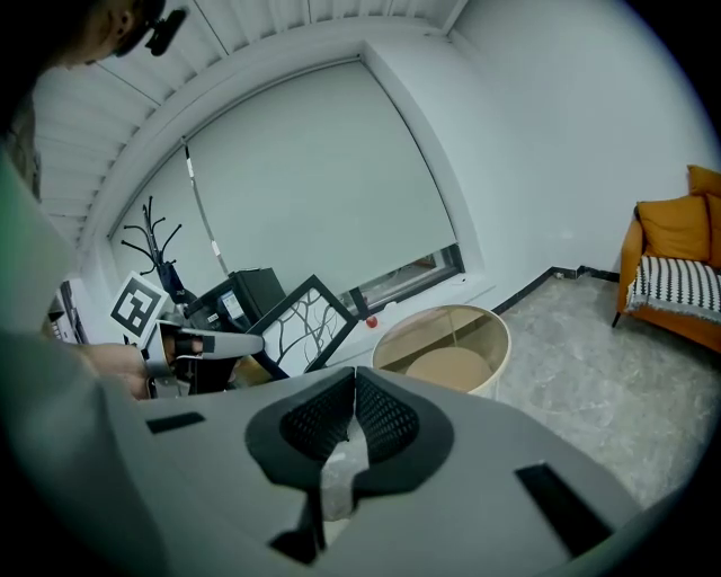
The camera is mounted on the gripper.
> Find the depth of the point at <246, 234>.
about 41.6 inches
> Is the point at <380, 197> less than 20 inches from the camera? Write 1 for yes and 0 for no.
0
> If you measured from the camera, would the point at <391, 258> or the point at <450, 347> be closer?
the point at <450, 347>
> Give me the range from the camera to the point at <408, 186>.
about 42.5 inches
> How far do you reckon the point at <380, 197> is from the point at <450, 347>?
about 41.7 inches
